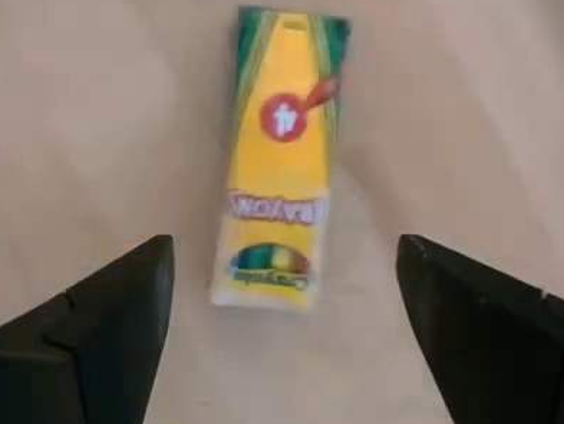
- teleop check: sideways distance from claw to the yellow crayon pack @ (290, 42)? (Unit: centimeters) Tell me briefly.
- For the yellow crayon pack @ (290, 42): 0.5 cm right.
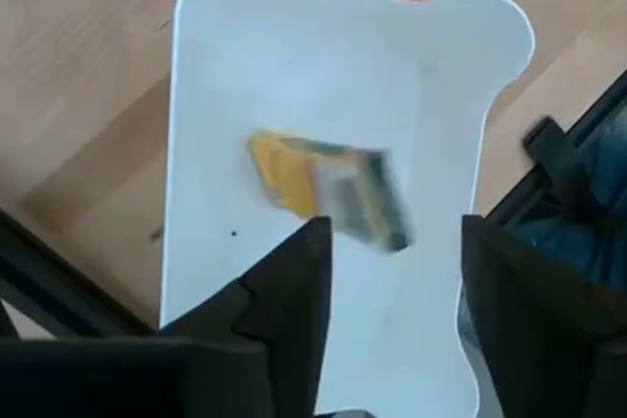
- teleop check: sideways distance from claw to the white tray @ (328, 64)? (Unit: centimeters) Tell me briefly.
- For the white tray @ (328, 64): 2.0 cm left.
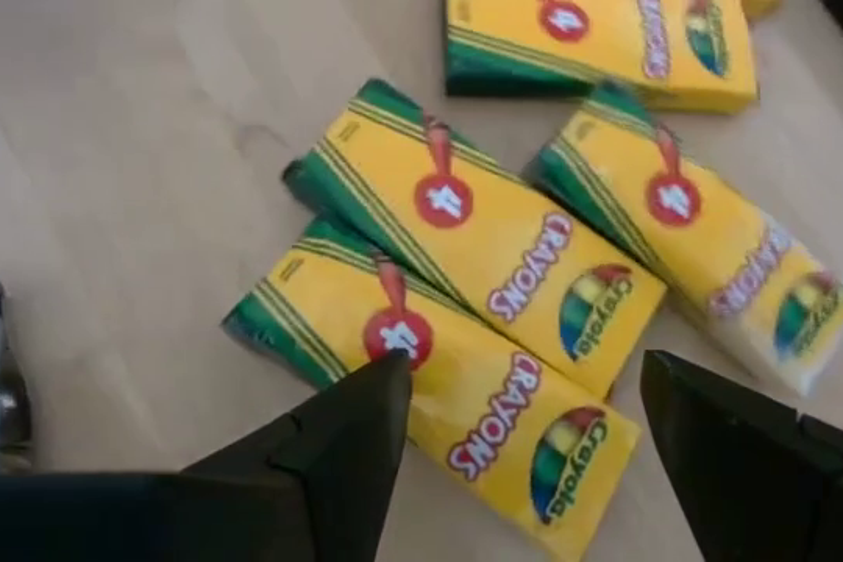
- teleop check: sideways distance from claw to the yellow crayon box @ (395, 174)? (Unit: centimeters) Tell me briefly.
- For the yellow crayon box @ (395, 174): 3.1 cm left.
